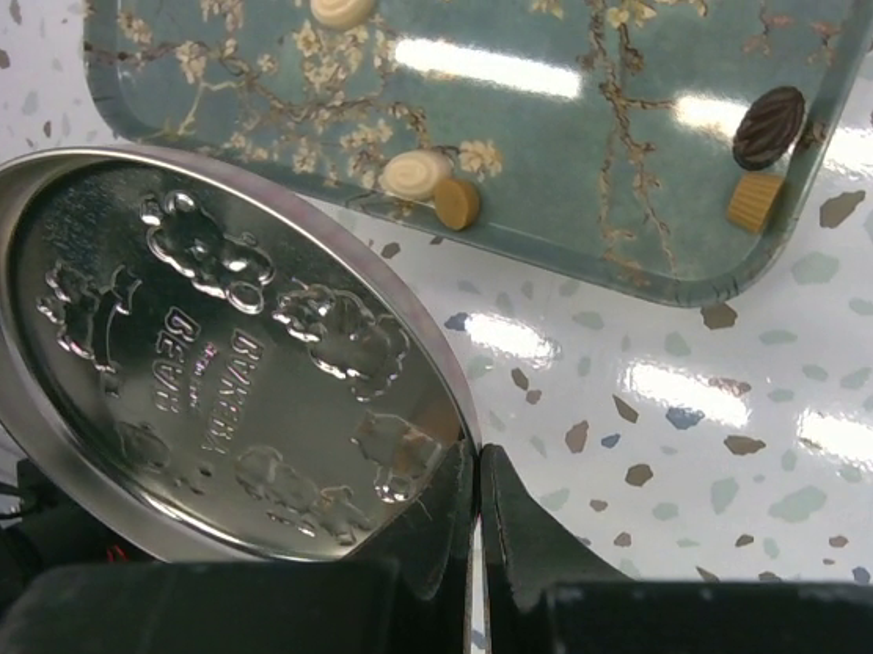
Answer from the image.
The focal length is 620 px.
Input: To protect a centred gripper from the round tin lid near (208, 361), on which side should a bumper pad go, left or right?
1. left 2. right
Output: 1
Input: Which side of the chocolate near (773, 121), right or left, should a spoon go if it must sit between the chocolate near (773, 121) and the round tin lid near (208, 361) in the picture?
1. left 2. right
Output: 1
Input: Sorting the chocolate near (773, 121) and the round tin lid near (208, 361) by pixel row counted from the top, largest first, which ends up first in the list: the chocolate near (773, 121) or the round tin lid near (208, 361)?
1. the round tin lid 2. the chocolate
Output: 1
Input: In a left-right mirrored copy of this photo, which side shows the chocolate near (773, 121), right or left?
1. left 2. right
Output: 1
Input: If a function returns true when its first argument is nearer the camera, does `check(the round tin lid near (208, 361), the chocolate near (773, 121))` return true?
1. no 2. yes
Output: 2
